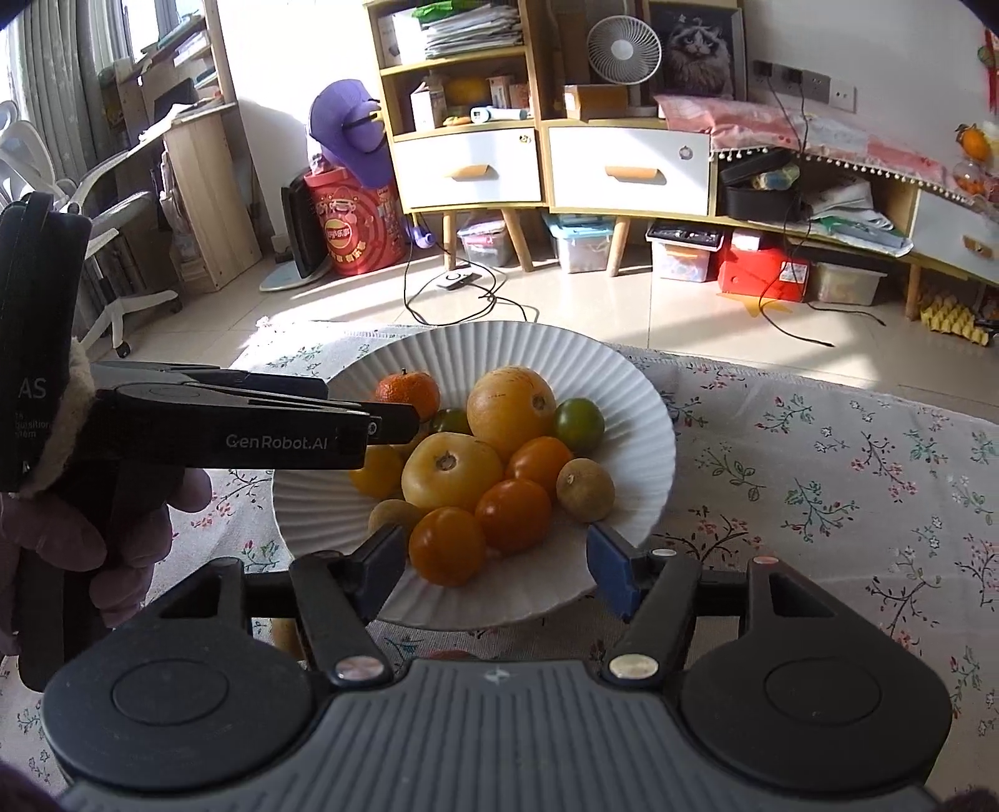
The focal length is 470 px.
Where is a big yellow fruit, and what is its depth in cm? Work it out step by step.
Pixel: (509, 403)
Opposite edges: (472, 432), (547, 384)
Size in pixels = √((547 − 472)² + (432 − 384)²) = 89 px
Physical size ≈ 4.6 cm
Distance from the camera = focal length × physical size ÷ size in pixels = 470 × 4.6 ÷ 89 = 24.3 cm
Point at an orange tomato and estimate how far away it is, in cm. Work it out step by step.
Pixel: (447, 546)
Opposite edges: (448, 507), (448, 586)
Size in pixels = 586 − 507 = 79 px
Physical size ≈ 3.2 cm
Distance from the camera = focal length × physical size ÷ size in pixels = 470 × 3.2 ÷ 79 = 19.0 cm
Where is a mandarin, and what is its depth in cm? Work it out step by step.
Pixel: (409, 390)
Opposite edges: (384, 378), (440, 406)
Size in pixels = √((440 − 384)² + (406 − 378)²) = 63 px
Physical size ≈ 3.6 cm
Distance from the camera = focal length × physical size ÷ size in pixels = 470 × 3.6 ÷ 63 = 26.9 cm
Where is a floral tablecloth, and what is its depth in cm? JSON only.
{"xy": [843, 487], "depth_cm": 21.4}
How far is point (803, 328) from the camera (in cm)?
86.2
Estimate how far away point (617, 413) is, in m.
0.244
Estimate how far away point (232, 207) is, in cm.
145.1
